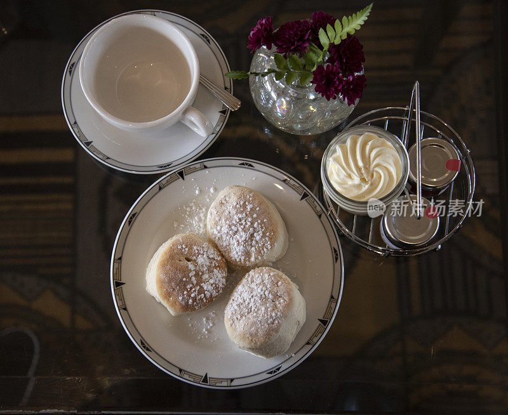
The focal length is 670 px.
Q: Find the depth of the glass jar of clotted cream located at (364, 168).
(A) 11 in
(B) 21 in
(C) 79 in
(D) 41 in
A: B
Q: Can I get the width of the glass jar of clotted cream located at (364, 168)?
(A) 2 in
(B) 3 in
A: B
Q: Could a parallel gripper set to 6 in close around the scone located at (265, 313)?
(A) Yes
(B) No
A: A
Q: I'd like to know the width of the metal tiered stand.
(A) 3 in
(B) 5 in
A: B
